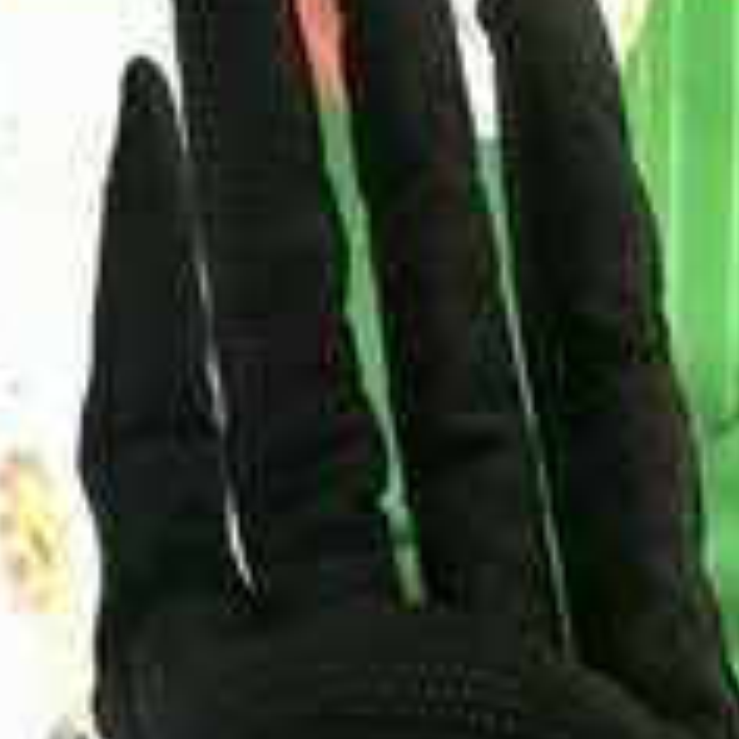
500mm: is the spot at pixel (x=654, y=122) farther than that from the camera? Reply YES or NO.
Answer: YES.
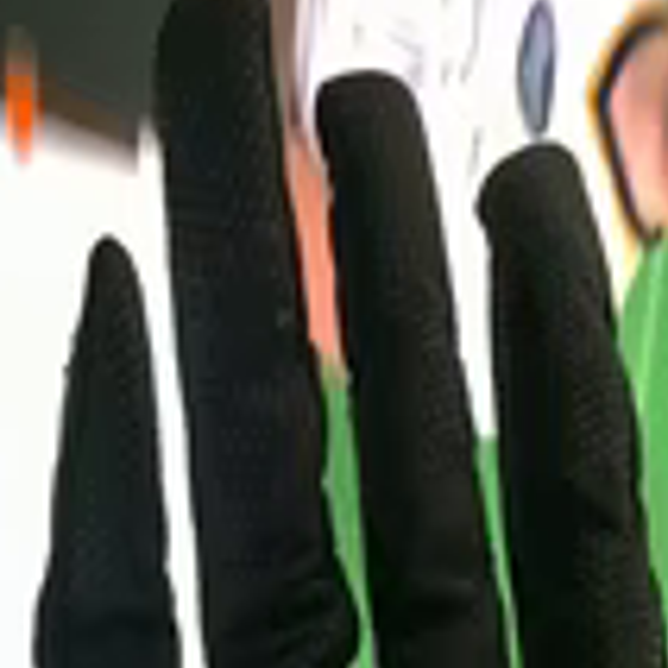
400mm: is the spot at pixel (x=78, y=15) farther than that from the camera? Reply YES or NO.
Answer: NO.
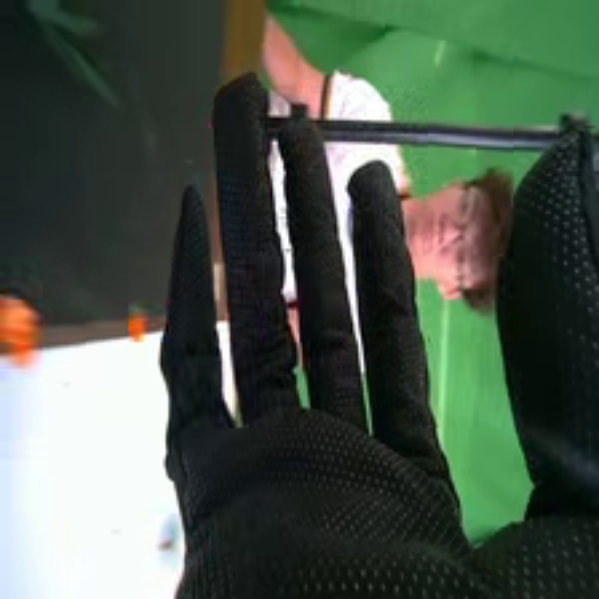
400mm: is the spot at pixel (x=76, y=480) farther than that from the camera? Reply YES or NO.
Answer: NO.
